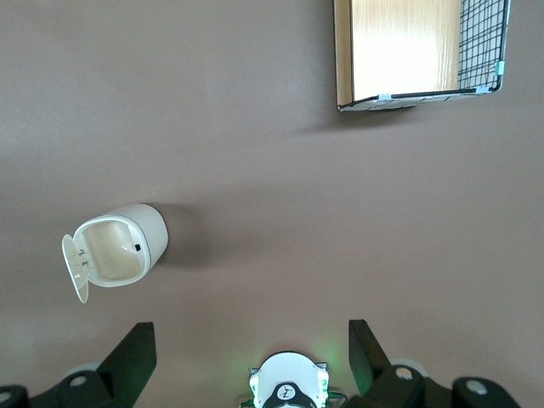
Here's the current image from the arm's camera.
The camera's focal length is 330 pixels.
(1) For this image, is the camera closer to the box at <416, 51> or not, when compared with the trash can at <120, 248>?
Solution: Yes
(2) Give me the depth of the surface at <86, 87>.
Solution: ~25.6 inches
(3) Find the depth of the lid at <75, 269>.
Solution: ~21.3 inches
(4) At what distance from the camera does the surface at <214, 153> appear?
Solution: ~26.6 inches
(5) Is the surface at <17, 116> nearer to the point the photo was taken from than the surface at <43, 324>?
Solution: Yes
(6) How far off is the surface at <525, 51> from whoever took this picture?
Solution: ~24.5 inches
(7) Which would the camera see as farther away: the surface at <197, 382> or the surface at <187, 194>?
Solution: The surface at <197, 382>
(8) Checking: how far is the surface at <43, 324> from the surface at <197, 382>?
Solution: ~15.5 inches
